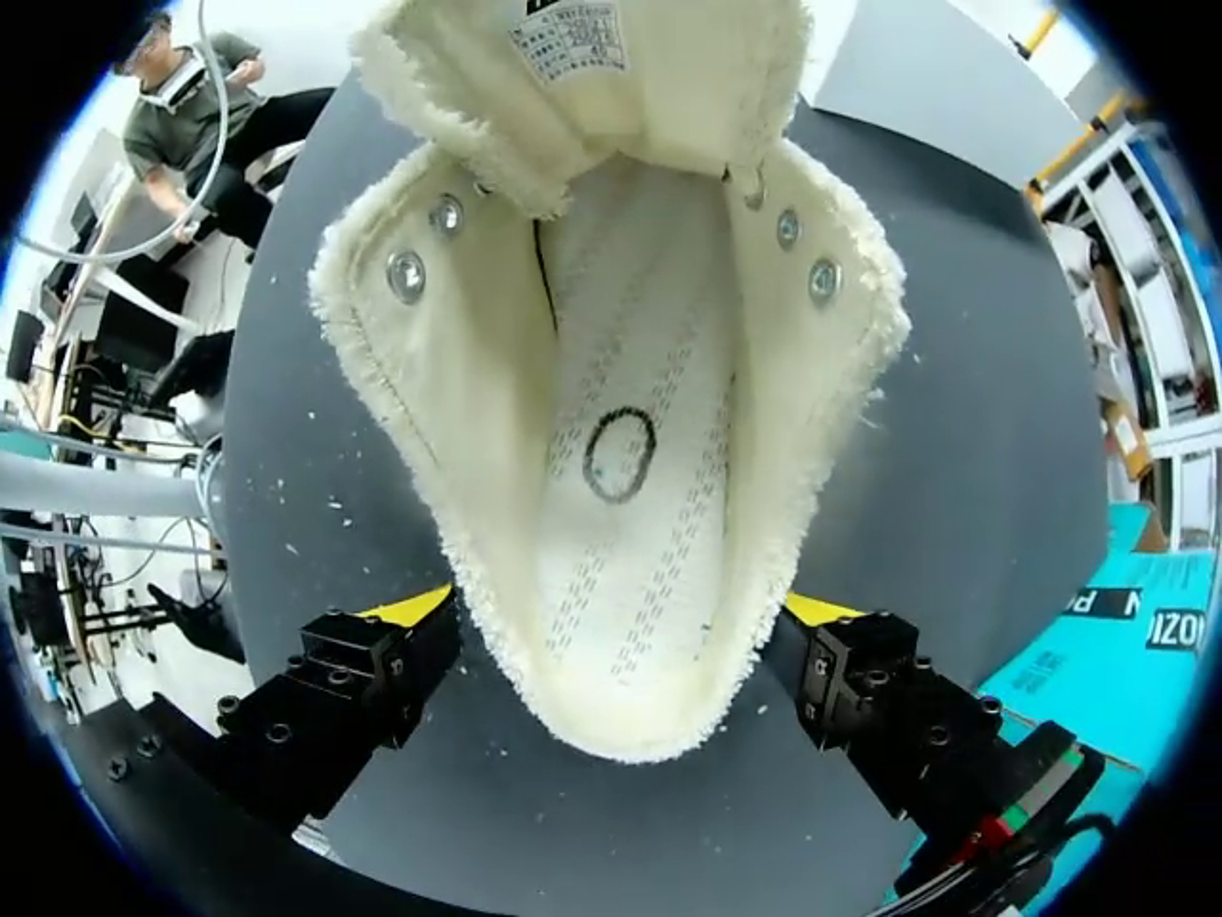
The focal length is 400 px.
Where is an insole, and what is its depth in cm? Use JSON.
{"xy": [638, 262], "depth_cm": 14.8}
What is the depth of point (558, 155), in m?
0.084
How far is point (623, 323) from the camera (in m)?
0.144
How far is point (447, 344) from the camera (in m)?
0.078
